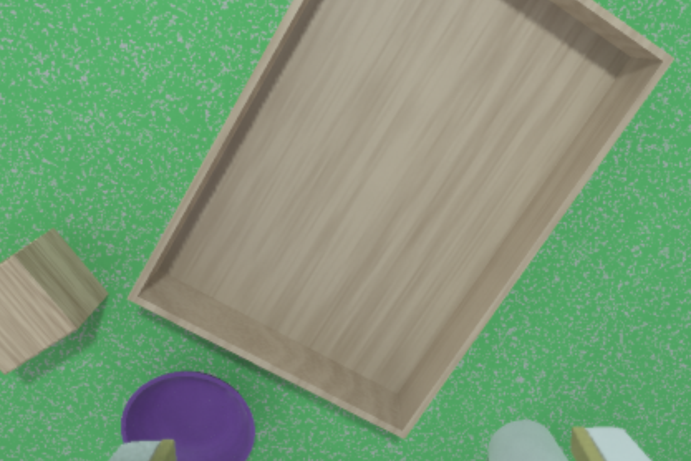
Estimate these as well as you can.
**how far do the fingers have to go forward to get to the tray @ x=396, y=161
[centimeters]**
29.9 centimeters.

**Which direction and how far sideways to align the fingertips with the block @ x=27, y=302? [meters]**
0.186 meters to the left.

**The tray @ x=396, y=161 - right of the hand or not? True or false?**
True.

